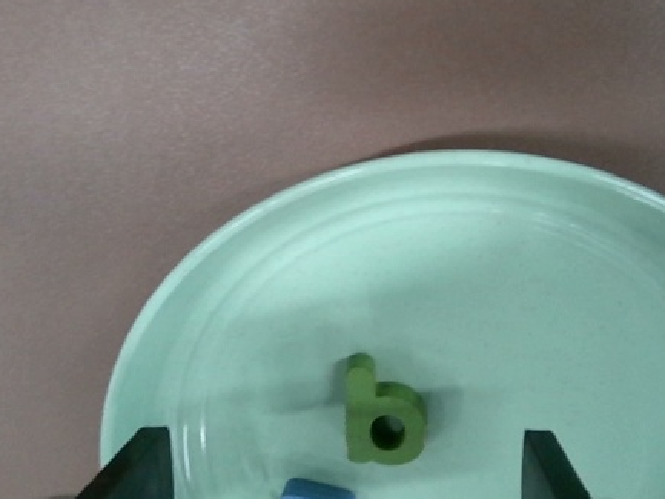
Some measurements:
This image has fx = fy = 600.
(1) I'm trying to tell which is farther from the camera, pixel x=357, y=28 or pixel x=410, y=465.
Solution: The farther one is pixel x=410, y=465.
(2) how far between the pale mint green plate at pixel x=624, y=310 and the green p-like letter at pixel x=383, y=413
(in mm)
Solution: Looks like 74 millimeters.
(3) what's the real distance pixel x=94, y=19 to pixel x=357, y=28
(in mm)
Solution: It comes to 70 millimeters.
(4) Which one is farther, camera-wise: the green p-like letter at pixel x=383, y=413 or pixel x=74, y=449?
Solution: Pixel x=74, y=449 is further away.
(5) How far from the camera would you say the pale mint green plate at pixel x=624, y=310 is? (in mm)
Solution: The pale mint green plate at pixel x=624, y=310 sits about 159 millimeters away.
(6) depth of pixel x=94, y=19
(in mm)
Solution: Depth: 162 millimeters.
